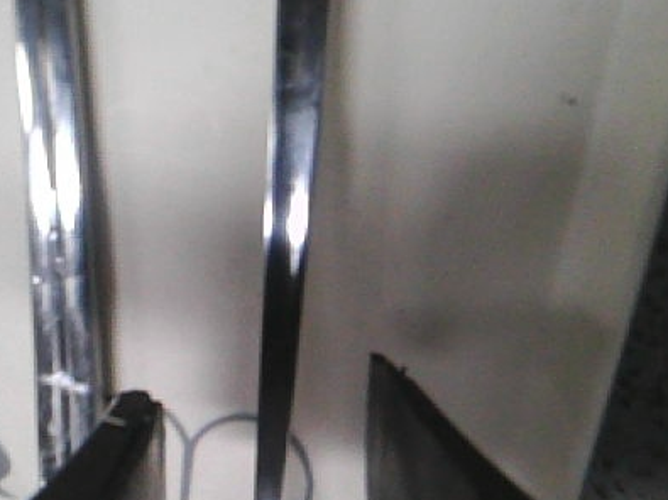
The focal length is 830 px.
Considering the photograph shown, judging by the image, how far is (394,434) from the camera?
100mm

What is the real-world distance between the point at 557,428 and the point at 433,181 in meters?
0.045

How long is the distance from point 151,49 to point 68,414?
0.221 feet

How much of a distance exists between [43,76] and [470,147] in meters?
0.067

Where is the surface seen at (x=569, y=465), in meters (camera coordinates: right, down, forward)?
(0.038, 0.035, 0.142)

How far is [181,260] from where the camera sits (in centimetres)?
13.7

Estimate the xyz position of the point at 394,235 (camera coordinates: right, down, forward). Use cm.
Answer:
(0.9, -0.2, 13.1)

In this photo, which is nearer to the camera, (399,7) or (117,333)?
(399,7)

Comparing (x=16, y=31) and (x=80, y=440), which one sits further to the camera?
(x=80, y=440)

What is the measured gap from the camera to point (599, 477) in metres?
0.143

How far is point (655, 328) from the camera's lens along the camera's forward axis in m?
0.133

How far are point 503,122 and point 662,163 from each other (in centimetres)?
2.3

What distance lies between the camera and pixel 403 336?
0.137m

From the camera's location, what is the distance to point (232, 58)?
0.124m

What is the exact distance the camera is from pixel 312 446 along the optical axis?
0.478 ft

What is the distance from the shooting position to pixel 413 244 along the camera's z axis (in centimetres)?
13.1

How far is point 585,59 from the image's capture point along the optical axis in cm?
11.9

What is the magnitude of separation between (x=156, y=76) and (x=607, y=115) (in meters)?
0.066

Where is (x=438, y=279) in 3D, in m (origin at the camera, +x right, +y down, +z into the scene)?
(0.016, 0.005, 0.133)

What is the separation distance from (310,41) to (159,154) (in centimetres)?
3.1

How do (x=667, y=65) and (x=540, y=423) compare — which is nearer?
(x=667, y=65)
